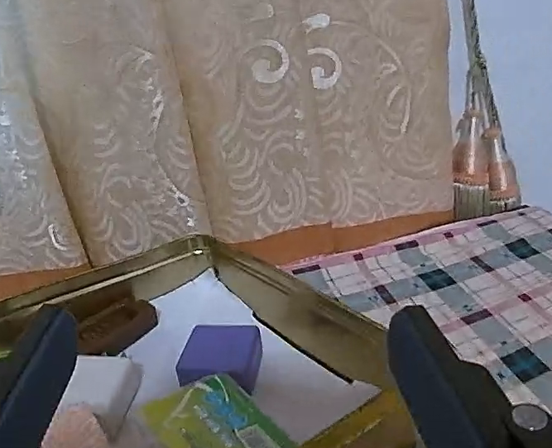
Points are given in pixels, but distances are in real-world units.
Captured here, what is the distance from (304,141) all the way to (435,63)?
0.121m

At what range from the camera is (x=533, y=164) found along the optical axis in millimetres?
502

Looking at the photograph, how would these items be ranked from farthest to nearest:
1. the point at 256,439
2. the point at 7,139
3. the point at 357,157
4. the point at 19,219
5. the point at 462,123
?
the point at 462,123 → the point at 357,157 → the point at 19,219 → the point at 7,139 → the point at 256,439

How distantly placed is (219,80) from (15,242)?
19.1 cm

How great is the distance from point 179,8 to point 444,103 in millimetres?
214

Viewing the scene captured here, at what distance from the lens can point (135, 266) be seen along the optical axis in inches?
12.83

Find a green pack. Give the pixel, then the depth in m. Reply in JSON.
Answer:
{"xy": [217, 435], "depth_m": 0.195}

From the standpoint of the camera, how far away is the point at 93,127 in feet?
1.068

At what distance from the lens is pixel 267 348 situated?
29.3 centimetres

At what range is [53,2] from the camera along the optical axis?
28.8 centimetres

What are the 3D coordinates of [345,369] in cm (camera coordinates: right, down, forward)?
(3.7, 7.7, 26.0)

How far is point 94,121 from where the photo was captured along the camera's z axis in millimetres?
324

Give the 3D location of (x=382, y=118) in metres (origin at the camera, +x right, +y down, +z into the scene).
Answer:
(0.081, -0.078, 0.370)

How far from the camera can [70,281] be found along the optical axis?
0.302 meters

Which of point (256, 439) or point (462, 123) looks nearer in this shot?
point (256, 439)

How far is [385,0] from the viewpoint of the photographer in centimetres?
33.1

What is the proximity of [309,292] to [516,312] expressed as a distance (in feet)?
0.471

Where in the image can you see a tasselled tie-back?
(486,154)

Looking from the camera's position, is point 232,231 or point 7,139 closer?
point 7,139
